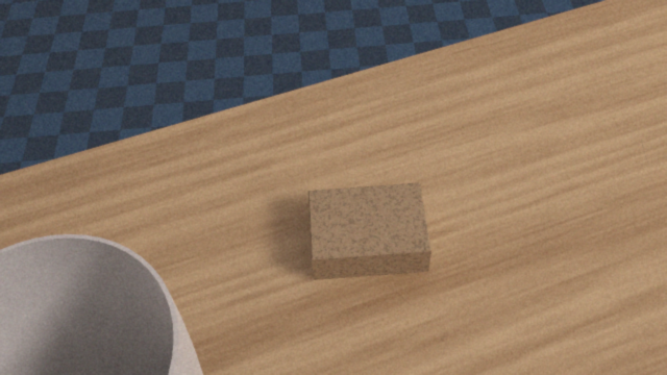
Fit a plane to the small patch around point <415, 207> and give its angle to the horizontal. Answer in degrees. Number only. 0
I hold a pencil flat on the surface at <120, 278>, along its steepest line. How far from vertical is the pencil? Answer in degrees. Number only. 2
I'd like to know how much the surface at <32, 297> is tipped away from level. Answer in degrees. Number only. 88
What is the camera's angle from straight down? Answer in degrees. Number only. 36
